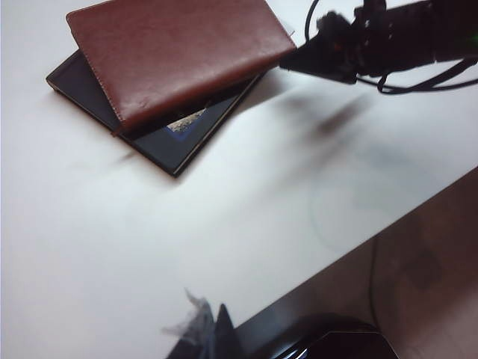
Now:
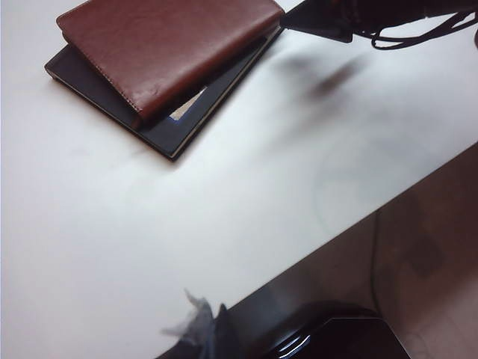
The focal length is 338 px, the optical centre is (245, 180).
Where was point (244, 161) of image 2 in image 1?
[248, 178]
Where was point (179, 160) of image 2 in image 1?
[181, 176]
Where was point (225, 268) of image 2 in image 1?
[226, 288]
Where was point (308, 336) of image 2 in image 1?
[306, 349]
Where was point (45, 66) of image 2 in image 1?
[47, 78]
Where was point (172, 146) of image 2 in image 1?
[175, 163]
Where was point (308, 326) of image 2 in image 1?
[306, 338]
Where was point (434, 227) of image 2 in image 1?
[433, 240]
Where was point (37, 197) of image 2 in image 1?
[35, 212]
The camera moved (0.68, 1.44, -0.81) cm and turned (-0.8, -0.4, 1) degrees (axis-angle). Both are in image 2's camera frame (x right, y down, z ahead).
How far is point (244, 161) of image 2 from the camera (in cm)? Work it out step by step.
In image 1: (248, 178)
Lens distortion: small
With the camera's turn undone = (248, 178) rotated by (0.8, 0.4, -1) degrees = (250, 173)
Parallax in y = 173 - 161 = 12 px
Pixels from centre = 173 - 180 = -7 px
Depth = (focal length * move down - pixels from centre * move ahead) / parallax = (338 * 1.44 - (-7) * (-0.81)) / 12 = (486.72 - 5.67) / 12 = 481.05 / 12 = 40.1 cm
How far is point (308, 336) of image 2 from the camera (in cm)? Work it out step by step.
In image 1: (306, 349)
Lens distortion: small
With the camera's turn undone = (306, 349) rotated by (0.8, 0.4, -1) degrees = (311, 342)
Parallax in y = 342 - 336 = 6 px, too small to triangulate
Estimated depth ≈ 94.1 cm
